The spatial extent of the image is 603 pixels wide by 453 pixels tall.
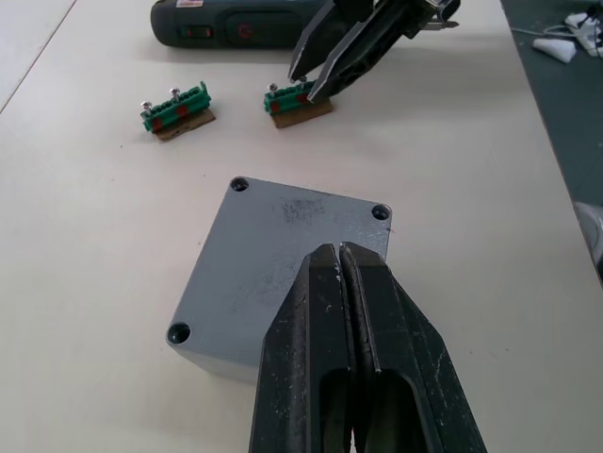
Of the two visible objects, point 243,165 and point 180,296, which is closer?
point 180,296

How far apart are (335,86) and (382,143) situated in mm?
49

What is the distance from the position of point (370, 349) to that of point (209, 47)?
11.66 inches

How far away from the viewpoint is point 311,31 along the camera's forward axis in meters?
0.237

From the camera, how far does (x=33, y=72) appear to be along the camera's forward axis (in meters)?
0.295

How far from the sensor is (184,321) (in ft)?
0.411

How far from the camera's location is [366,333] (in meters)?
0.063

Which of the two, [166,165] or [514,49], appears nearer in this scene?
[166,165]

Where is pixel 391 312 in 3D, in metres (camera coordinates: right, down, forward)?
(0.016, 0.015, 0.066)

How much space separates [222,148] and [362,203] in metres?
0.136

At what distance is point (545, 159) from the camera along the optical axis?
10.02 inches

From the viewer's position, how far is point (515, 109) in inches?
10.99

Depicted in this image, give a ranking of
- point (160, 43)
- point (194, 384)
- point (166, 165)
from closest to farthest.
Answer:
1. point (194, 384)
2. point (166, 165)
3. point (160, 43)

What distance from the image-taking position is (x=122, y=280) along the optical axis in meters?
0.199

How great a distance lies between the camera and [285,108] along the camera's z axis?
25.4 centimetres

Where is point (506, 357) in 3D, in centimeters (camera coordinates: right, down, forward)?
(10.2, 6.5, 18.3)

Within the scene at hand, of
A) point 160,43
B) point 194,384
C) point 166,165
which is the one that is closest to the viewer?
point 194,384

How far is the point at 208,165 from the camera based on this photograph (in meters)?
0.242

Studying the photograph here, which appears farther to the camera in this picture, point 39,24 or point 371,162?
point 39,24

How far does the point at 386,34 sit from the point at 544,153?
141 mm

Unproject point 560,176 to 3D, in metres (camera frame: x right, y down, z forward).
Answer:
(0.175, -0.034, 0.248)

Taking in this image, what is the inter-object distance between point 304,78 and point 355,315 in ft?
0.763
